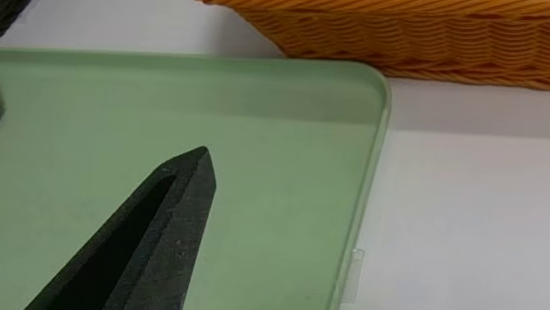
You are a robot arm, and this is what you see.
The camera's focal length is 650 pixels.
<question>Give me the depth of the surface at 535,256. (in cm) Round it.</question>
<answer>I'd say 31 cm.</answer>
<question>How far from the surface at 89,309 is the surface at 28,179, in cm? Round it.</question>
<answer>My estimate is 36 cm.</answer>
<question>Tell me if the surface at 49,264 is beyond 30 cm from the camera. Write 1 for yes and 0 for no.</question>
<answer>1</answer>
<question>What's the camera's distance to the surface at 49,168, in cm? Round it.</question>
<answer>Depth: 43 cm.</answer>
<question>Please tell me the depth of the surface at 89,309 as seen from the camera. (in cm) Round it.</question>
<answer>Its depth is about 9 cm.</answer>
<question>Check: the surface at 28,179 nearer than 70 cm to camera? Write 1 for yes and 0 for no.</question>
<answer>1</answer>
